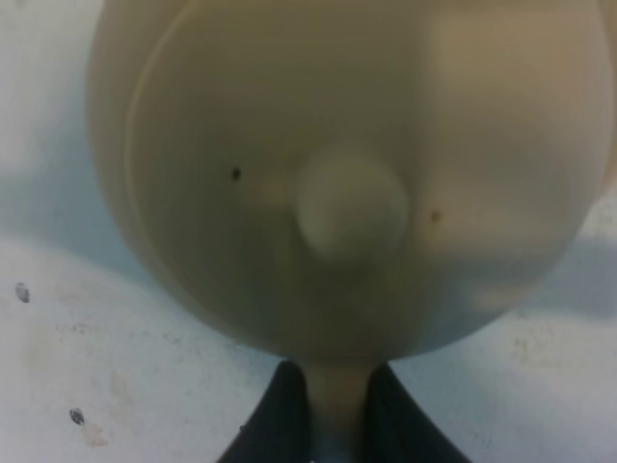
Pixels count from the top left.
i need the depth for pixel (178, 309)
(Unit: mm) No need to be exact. around 193 millimeters
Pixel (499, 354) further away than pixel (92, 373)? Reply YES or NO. NO
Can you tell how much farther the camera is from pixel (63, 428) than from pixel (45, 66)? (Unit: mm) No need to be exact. around 76 millimeters
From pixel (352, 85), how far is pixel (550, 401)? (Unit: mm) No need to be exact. around 120 millimeters
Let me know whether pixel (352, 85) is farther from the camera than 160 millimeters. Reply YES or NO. NO
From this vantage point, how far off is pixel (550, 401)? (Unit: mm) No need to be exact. around 166 millimeters
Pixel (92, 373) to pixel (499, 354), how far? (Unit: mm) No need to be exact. around 146 millimeters
